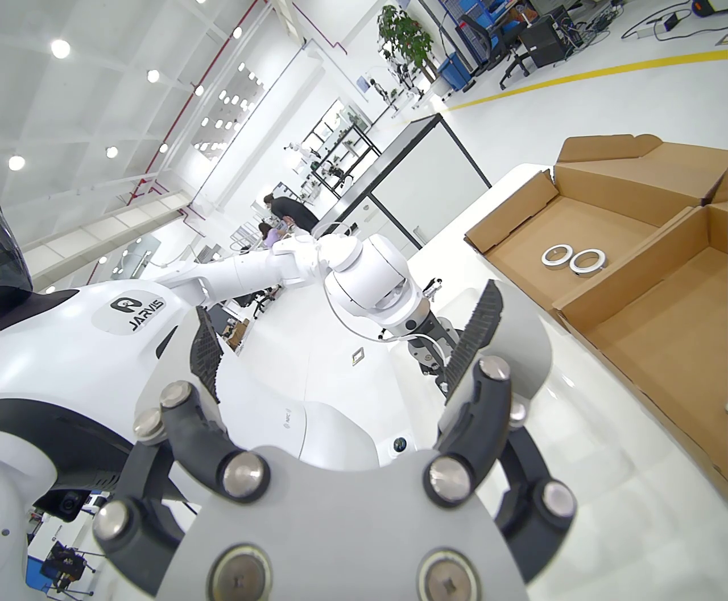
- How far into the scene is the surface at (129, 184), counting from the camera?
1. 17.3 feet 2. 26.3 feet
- 1
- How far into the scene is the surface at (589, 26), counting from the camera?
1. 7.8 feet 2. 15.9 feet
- 1
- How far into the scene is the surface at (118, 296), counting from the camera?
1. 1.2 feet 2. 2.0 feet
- 1
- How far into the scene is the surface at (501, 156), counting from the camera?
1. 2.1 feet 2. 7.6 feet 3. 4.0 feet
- 2
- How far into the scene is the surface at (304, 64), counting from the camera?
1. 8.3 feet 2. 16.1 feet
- 2
